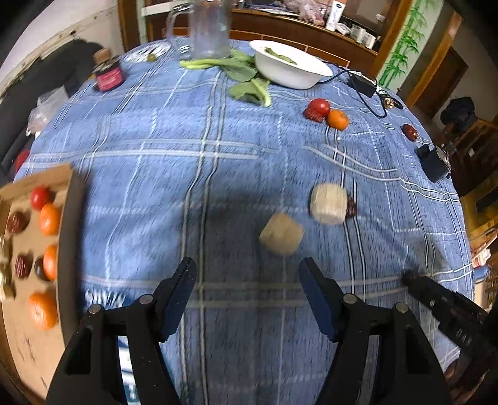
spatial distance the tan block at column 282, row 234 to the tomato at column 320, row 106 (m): 0.211
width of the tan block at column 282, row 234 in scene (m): 0.030
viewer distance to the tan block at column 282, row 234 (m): 0.136
